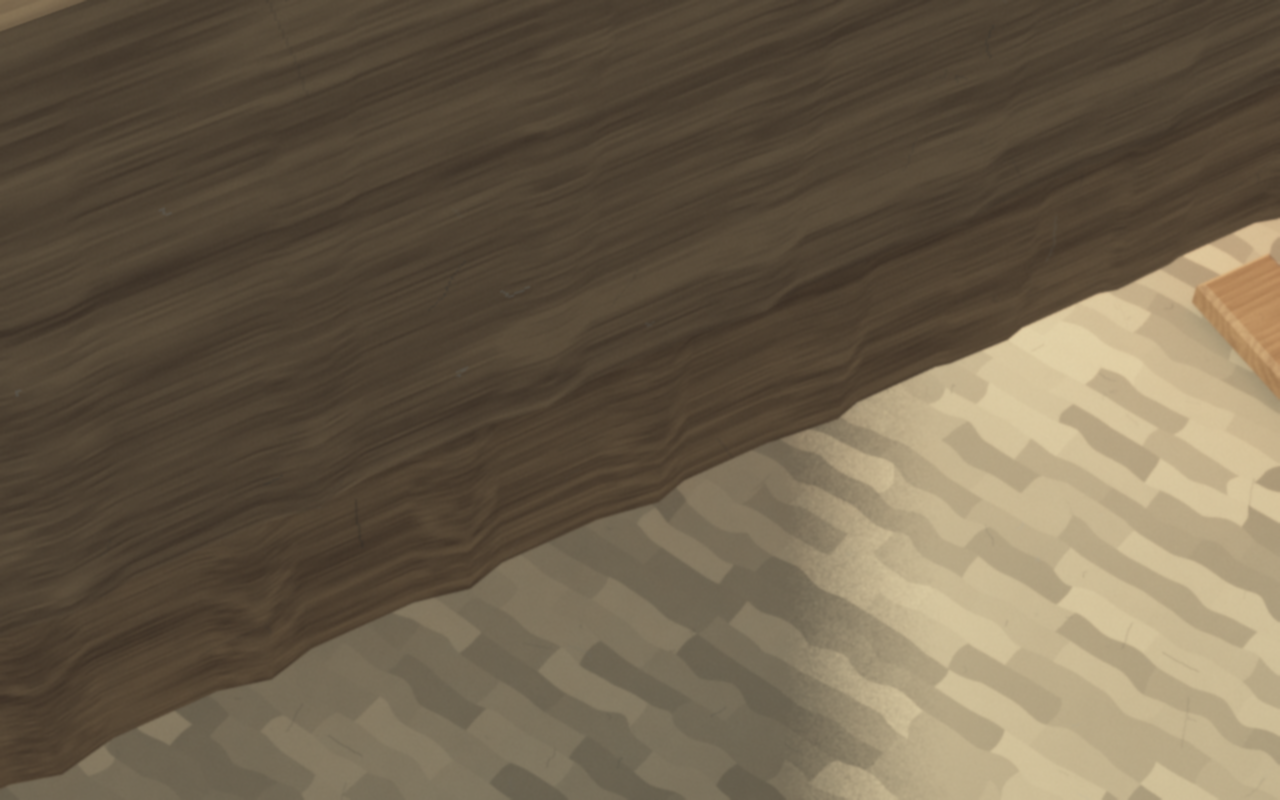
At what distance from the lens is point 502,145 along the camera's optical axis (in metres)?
0.56

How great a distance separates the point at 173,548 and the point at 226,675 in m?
0.12

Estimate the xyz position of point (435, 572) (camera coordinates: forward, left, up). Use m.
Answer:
(0.727, 0.050, -0.042)

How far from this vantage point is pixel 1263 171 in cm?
80.5

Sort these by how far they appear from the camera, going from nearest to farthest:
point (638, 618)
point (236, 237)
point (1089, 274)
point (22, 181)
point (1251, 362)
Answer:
point (22, 181) → point (236, 237) → point (1089, 274) → point (638, 618) → point (1251, 362)

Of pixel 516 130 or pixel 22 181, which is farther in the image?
pixel 516 130

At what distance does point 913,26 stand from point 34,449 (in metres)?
0.20

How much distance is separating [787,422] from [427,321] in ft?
0.64

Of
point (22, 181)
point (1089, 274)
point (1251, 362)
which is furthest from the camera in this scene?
point (1251, 362)

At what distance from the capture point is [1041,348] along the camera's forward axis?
3.163 feet

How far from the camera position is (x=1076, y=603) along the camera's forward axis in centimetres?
90.3

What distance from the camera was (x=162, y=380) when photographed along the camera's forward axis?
561 millimetres

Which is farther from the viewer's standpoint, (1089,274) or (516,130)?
(1089,274)

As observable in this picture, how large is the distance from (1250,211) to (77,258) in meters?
0.40

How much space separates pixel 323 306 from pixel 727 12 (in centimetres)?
9.6

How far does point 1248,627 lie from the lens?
2.953 ft

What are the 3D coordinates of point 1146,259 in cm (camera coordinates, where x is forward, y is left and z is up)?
(80.4, -13.7, 3.8)

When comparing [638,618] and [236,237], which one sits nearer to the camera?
[236,237]

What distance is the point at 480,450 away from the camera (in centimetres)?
69.7

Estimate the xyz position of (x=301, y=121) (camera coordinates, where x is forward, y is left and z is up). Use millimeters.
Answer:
(530, 60, 50)

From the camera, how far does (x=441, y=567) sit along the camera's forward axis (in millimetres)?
727

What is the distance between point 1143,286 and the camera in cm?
98.2

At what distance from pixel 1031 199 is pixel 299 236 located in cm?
25.5
